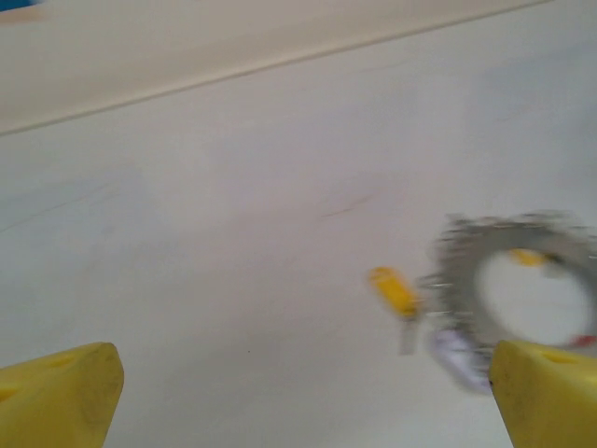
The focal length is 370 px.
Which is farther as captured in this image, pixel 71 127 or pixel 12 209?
pixel 71 127

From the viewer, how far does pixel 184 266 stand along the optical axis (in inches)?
13.22

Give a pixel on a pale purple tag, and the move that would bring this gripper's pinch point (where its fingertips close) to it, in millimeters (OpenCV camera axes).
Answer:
(454, 353), offset (113, 60, 174)

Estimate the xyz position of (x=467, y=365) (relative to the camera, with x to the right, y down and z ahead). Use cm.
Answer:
(12.1, 10.2, 26.1)

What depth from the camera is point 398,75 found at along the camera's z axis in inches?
19.66

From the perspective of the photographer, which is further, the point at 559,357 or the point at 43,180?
the point at 43,180

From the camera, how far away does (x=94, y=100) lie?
1.754 ft

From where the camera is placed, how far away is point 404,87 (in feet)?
1.57

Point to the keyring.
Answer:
(462,286)

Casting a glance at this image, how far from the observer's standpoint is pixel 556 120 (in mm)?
414

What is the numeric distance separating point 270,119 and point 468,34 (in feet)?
1.14

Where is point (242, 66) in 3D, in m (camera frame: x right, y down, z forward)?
(-0.086, -0.241, 0.562)

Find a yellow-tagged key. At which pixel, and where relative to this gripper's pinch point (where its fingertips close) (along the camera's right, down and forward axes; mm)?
[394, 289], offset (77, 20, 210)

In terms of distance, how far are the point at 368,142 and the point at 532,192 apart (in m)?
0.17

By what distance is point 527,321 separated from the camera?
0.28 m

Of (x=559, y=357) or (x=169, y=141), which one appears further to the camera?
(x=169, y=141)

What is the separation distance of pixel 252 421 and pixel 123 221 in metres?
0.24

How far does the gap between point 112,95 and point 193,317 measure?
0.40m

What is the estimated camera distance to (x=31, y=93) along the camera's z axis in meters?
0.50

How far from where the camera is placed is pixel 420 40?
551 millimetres
